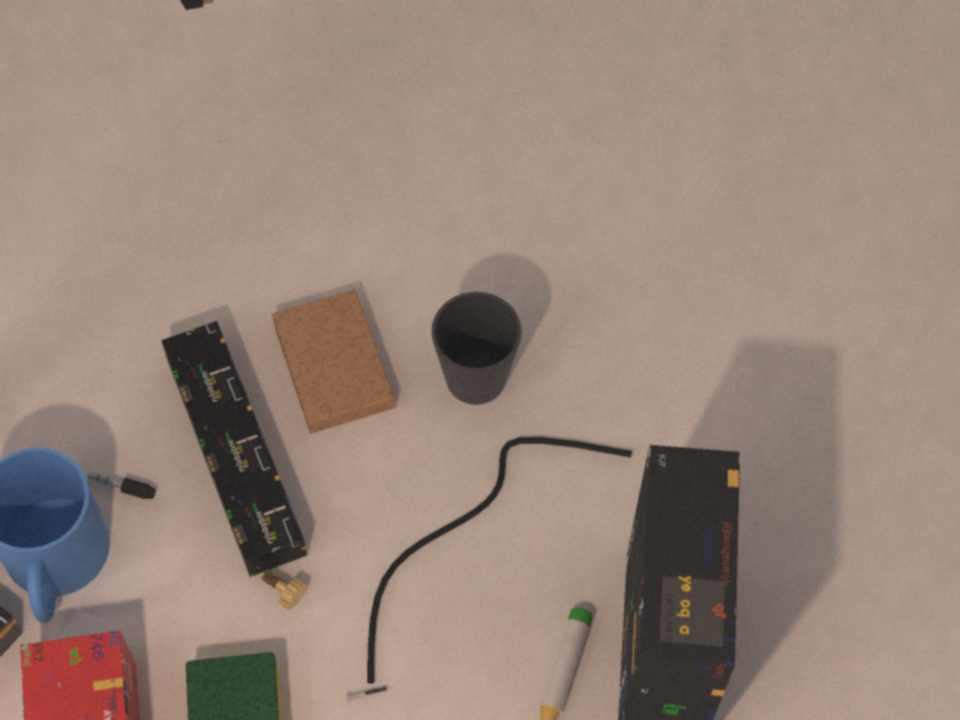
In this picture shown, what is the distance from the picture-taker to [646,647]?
1241 millimetres

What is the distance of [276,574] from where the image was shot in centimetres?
147.9

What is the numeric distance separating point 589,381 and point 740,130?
0.281m

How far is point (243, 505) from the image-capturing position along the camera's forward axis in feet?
4.806

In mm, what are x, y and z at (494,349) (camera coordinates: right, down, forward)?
(12, -8, 1552)

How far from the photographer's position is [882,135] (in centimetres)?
166.8

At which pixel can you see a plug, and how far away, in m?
[125,485], 1.499 m

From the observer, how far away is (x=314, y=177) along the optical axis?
1.644 meters

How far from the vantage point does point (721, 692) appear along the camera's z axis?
1289mm

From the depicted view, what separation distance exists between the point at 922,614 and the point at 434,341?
0.428 metres

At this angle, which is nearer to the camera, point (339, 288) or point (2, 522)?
point (2, 522)

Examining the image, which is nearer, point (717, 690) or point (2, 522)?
point (717, 690)

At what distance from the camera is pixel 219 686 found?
55.12 inches

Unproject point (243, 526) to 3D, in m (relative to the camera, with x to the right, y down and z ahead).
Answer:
(-0.180, 0.126, 1.457)

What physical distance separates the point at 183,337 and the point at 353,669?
0.300m

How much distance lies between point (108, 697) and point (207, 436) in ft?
0.753

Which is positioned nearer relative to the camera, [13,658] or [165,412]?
[13,658]

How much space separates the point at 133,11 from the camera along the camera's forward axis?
1723 millimetres
